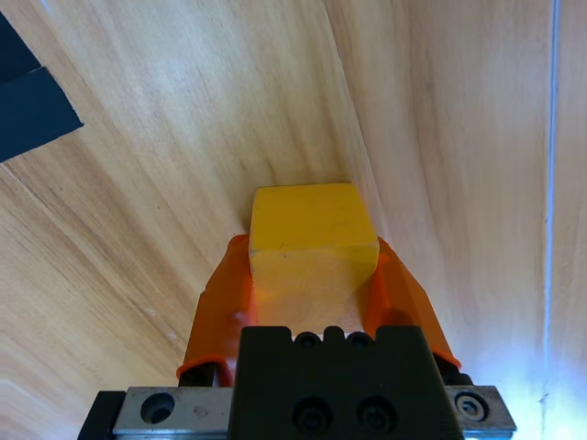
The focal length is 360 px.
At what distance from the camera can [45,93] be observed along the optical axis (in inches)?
4.50

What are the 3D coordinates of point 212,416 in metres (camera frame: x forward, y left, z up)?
(0.075, 0.017, -0.039)

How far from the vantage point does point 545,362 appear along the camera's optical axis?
0.212m

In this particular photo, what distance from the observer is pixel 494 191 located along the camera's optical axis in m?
0.143

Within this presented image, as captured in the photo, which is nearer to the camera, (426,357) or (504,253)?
(426,357)

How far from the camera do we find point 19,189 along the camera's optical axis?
0.132 m

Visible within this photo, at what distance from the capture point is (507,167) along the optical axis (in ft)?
0.452

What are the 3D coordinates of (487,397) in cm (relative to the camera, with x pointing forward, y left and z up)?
(7.8, -4.3, -3.7)

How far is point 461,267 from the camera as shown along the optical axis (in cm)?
16.5

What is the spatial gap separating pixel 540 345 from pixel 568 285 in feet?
0.154

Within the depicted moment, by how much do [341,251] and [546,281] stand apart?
126 mm

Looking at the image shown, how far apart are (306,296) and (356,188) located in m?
0.044

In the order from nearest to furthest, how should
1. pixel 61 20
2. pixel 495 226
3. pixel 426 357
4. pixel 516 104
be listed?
1. pixel 426 357
2. pixel 61 20
3. pixel 516 104
4. pixel 495 226

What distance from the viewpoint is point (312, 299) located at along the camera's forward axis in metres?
0.124

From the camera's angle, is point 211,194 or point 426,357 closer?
point 426,357

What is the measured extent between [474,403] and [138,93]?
128 mm

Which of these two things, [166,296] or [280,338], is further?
[166,296]

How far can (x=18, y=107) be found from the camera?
11.6 cm

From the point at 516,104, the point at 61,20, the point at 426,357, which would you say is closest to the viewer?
the point at 426,357

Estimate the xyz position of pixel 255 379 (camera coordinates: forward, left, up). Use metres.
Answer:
(0.070, 0.007, -0.030)

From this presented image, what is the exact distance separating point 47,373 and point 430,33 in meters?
0.240

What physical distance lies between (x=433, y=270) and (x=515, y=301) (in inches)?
2.08

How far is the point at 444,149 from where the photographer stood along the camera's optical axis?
5.22 inches
